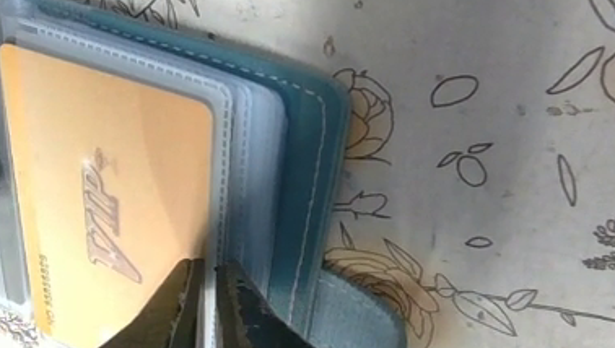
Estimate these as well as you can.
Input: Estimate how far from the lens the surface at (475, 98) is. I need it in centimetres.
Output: About 11.5 cm.
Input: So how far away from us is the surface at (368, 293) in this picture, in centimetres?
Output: The camera is 14.1 cm from the surface at (368, 293).
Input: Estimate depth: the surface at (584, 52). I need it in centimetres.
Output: Looks like 10.5 cm.
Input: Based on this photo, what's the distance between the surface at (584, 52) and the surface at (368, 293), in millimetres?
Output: Around 61 mm.
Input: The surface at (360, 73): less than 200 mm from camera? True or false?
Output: true
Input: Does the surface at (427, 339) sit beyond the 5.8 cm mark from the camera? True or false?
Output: true
